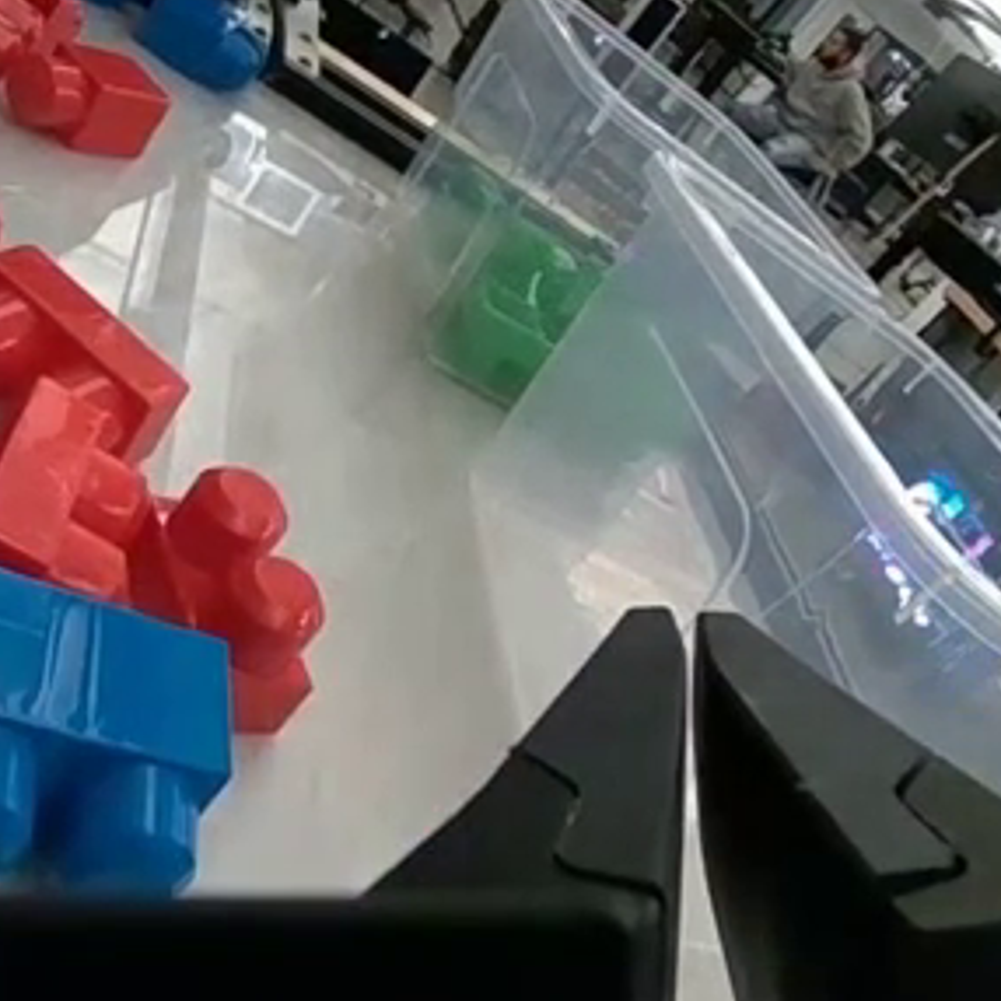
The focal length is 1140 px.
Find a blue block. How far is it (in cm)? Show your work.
Pixel: (47, 768)
Endpoints: (12, 872), (102, 603)
Apparent size = √((102 − 12)² + (872 − 603)²) = 284 px
True size ≈ 5.5 cm
Distance = focal length × true size ÷ apparent size = 1140 × 5.5 ÷ 284 = 22.1 cm
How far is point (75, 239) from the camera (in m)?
0.41
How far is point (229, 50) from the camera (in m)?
0.62
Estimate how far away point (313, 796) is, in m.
0.28
